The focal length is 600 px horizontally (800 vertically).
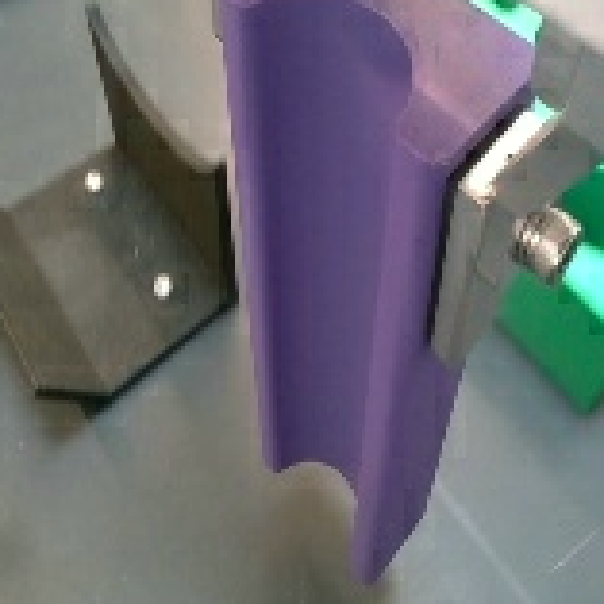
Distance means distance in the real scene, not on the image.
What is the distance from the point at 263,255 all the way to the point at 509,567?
0.169 meters

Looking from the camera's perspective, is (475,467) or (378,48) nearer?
(378,48)

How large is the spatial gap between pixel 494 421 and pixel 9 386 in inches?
9.50

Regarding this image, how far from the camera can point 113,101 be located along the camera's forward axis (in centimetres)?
34.5

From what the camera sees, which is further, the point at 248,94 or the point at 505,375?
the point at 505,375

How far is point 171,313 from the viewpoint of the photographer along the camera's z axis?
1.033 feet

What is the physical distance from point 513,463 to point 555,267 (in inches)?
7.65

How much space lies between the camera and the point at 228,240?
299 millimetres

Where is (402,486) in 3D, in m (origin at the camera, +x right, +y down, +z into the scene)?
(0.031, 0.042, 0.181)

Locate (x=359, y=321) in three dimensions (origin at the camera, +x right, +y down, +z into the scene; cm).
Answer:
(1.7, 0.4, 17.3)

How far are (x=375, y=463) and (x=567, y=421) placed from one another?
0.567 ft

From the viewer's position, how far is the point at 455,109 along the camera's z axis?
10.8 cm

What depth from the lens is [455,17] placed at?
4.74 inches

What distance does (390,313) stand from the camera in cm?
12.9

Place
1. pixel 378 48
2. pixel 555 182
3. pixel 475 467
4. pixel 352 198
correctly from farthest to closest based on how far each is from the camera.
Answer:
pixel 475 467 → pixel 352 198 → pixel 378 48 → pixel 555 182

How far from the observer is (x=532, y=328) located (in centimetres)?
30.2

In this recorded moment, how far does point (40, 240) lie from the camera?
1.109 feet

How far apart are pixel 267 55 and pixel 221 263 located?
0.591 ft

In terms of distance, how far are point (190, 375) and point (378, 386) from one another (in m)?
0.178

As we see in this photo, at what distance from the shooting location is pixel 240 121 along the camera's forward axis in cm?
14.5

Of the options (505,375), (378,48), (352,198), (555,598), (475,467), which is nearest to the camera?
(378,48)

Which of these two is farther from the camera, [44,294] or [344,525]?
[44,294]

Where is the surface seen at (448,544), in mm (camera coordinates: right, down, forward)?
(66, 82, 264)
